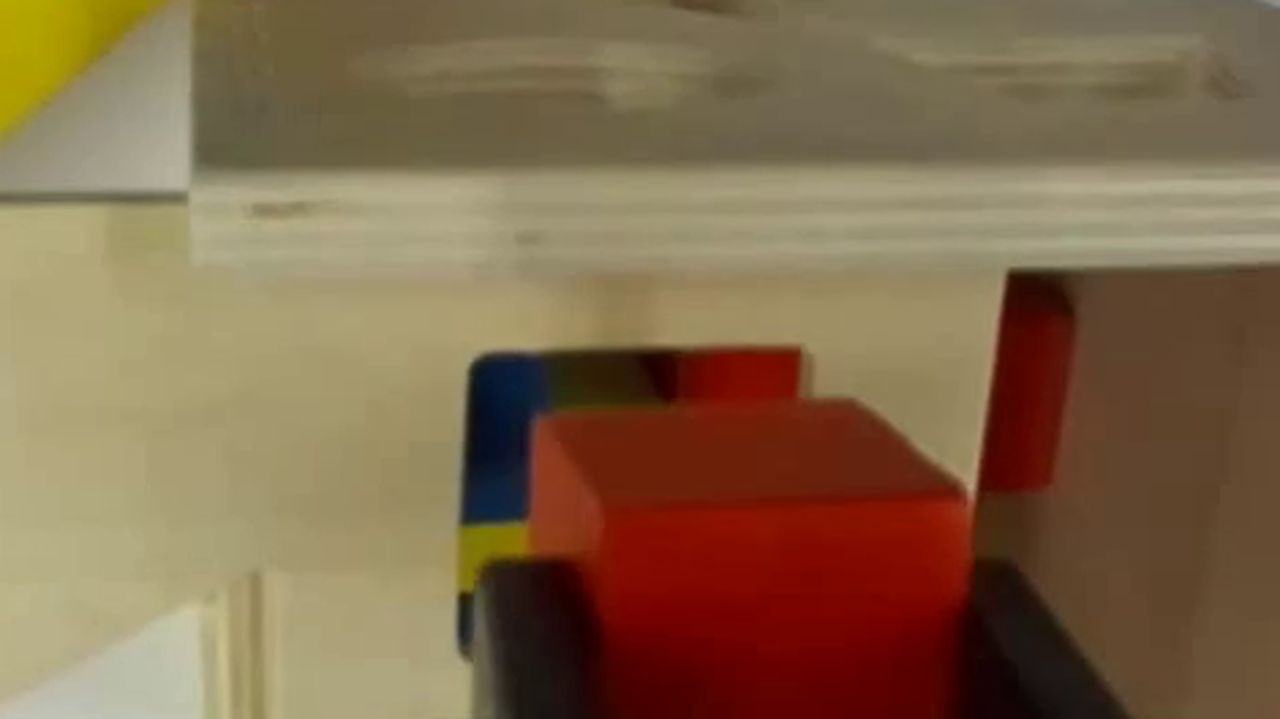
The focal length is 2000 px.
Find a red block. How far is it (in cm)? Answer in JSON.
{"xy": [758, 521], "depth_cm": 15.4}
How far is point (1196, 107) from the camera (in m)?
0.21
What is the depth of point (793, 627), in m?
0.16
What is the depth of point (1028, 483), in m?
0.31
